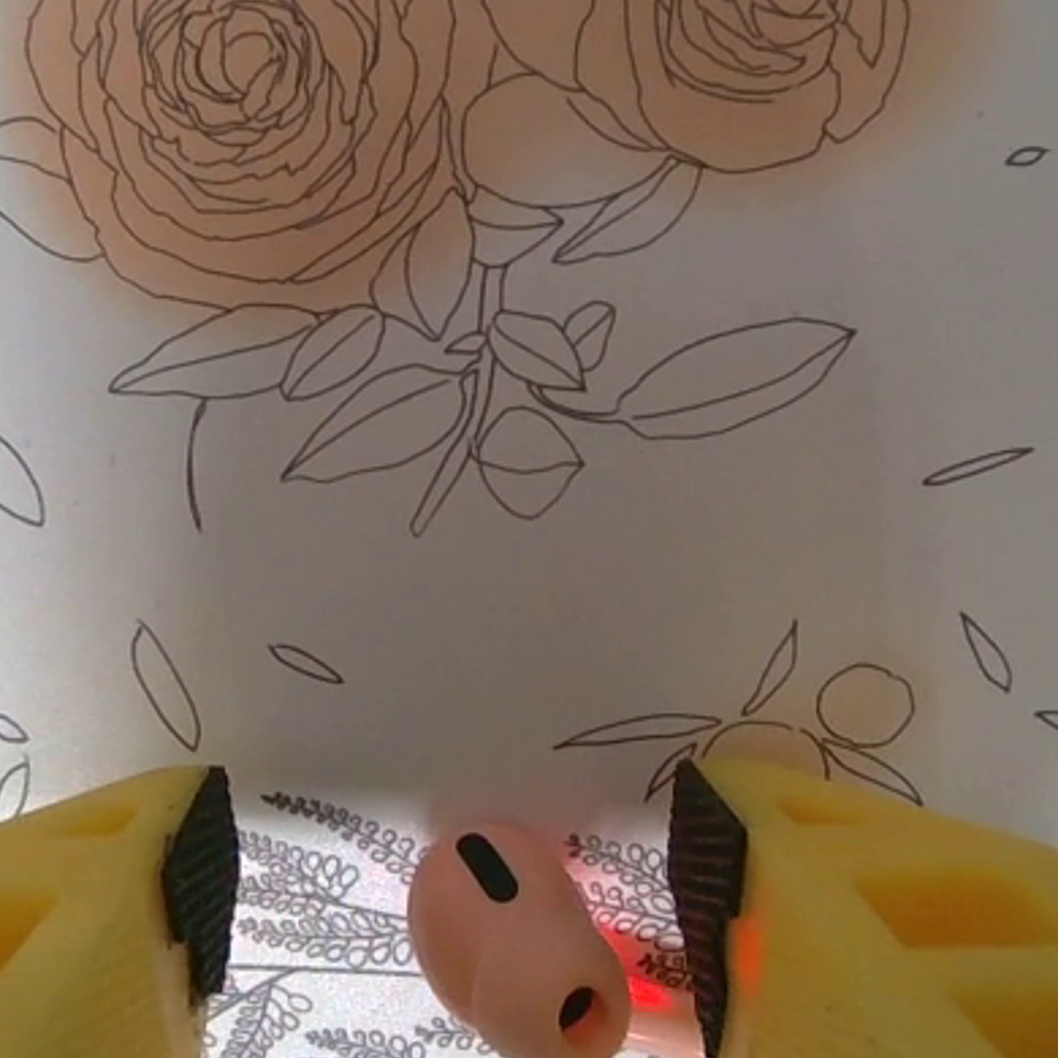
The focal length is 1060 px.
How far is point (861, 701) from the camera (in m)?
0.095
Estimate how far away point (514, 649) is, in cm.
9.6
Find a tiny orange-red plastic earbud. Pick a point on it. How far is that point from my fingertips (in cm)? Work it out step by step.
Where the fingertips would meet: at (455, 812), depth ≈ 9.3 cm
Tiny orange-red plastic earbud: at (516, 958), depth ≈ 8.5 cm
Ahead = object depth - fingertip depth = 8.5 - 9.3 = -0.8 cm
Right of the fingertips ≈ 0.5 cm
Down from the fingertips ≈ 0.9 cm
Total distance = √(ahead² + right² + down²) = √((-0.8)² + 0.5² + 0.9²) = 1.3 cm
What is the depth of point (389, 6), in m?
0.089
